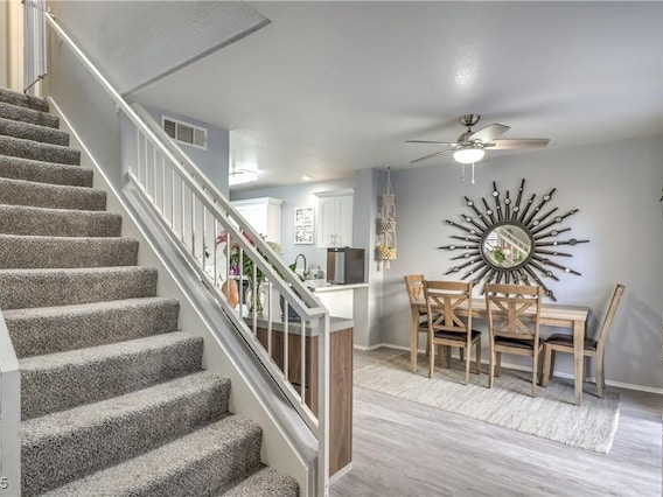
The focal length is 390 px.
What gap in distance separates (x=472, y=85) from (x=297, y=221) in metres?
4.31

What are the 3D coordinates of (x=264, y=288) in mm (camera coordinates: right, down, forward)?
(-517, 309, 3006)

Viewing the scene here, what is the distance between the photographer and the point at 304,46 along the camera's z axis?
2224mm

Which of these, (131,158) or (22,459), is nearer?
(22,459)

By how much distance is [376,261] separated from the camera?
5476 mm

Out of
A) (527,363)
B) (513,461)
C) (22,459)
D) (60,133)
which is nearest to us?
(22,459)

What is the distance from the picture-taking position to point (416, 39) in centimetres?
214

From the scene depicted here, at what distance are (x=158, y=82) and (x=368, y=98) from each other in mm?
1515

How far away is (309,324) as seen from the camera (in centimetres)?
221

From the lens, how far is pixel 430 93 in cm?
288

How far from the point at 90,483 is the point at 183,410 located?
46cm

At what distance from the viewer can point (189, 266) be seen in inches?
97.1

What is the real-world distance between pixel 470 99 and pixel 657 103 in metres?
1.42

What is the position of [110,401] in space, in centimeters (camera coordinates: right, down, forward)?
(-98, 68, 171)

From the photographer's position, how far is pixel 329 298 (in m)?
4.91

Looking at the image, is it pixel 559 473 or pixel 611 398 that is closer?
pixel 559 473

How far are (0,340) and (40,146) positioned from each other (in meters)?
2.53

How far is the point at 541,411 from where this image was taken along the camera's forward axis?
11.0ft

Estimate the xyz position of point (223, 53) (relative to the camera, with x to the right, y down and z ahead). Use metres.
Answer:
(-0.64, -1.16, 2.32)

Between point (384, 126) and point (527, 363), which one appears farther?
point (527, 363)

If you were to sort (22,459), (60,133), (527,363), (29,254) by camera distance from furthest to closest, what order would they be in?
(527,363), (60,133), (29,254), (22,459)

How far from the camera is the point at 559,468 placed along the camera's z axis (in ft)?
8.16

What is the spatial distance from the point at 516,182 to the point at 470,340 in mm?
1951
